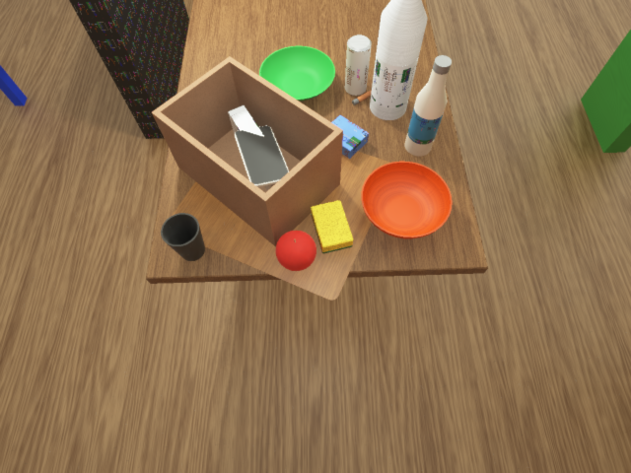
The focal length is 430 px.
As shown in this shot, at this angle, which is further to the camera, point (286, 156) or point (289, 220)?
point (286, 156)

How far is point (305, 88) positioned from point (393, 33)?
0.302m

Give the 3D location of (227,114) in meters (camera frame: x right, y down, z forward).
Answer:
(-0.197, -0.271, 0.951)

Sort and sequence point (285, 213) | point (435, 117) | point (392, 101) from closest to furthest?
point (285, 213) → point (435, 117) → point (392, 101)

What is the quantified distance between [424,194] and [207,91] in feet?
1.613

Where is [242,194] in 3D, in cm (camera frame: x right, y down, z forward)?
(-13.2, -7.5, 76.6)

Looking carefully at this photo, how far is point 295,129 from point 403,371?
95.4 centimetres

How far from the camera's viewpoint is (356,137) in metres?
0.943

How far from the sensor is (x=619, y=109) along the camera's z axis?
5.742ft

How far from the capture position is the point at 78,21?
2341 millimetres

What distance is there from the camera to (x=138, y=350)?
1.497 meters

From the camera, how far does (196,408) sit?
4.610 ft

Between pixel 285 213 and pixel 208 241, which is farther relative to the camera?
pixel 208 241

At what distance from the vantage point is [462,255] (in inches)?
32.99

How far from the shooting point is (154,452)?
134.6 cm

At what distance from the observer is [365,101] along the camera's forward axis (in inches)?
40.63

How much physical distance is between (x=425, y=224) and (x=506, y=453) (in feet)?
3.021

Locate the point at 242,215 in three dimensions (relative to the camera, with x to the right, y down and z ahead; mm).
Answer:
(-148, -43, 863)

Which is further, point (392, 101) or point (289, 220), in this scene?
point (392, 101)

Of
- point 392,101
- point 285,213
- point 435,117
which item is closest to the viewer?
point 285,213

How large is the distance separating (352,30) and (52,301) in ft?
4.623

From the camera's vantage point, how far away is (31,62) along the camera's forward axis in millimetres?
2193

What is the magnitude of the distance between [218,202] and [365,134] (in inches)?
13.95
